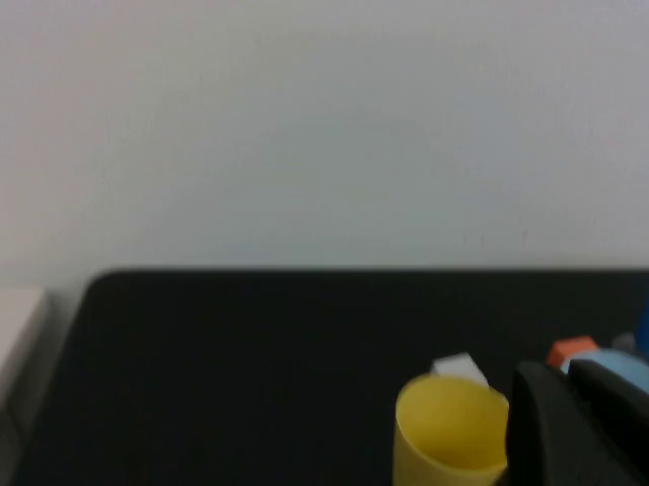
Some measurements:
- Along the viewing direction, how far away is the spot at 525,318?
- ~617 millimetres
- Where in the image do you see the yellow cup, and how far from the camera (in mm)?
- 446,430, 433 millimetres
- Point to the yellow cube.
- not visible
